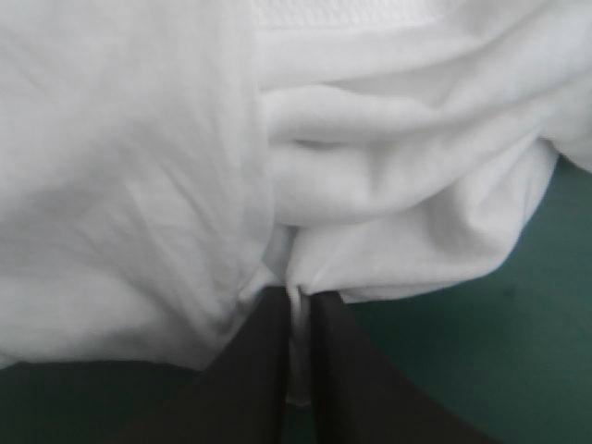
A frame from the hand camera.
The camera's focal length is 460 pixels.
Along the viewing direction, how far away is the point at [161, 83]?
Answer:
About 103 mm
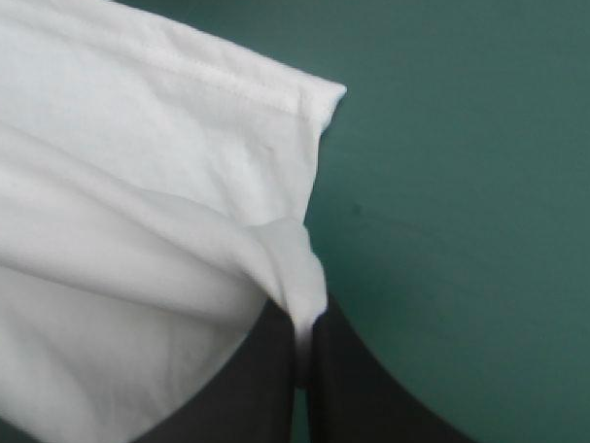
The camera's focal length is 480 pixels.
Along the viewing direction, how far away is the point at [401, 241]?
Answer:
About 197 mm
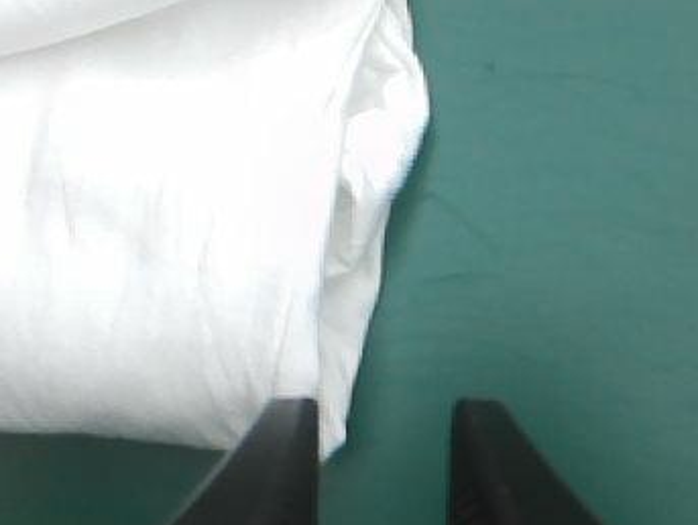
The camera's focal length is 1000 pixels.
Along the viewing direction, how far away is the point at [324, 340]?
Answer:
About 240 mm
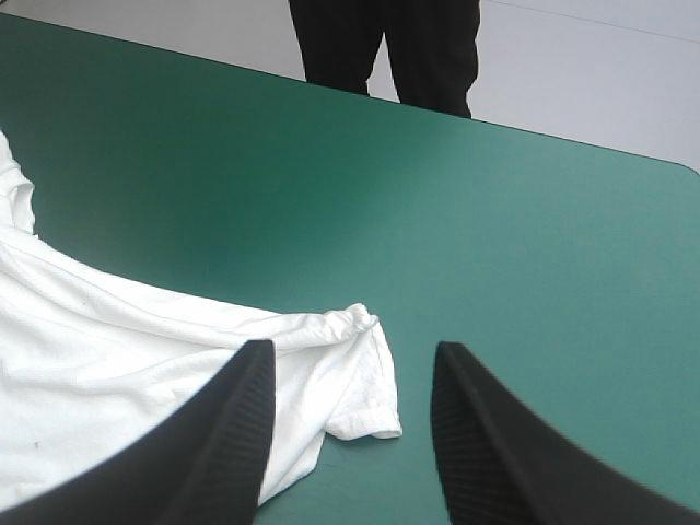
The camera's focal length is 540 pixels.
Along the viewing direction, how far away is the point at [352, 373]?
Answer:
About 474 mm
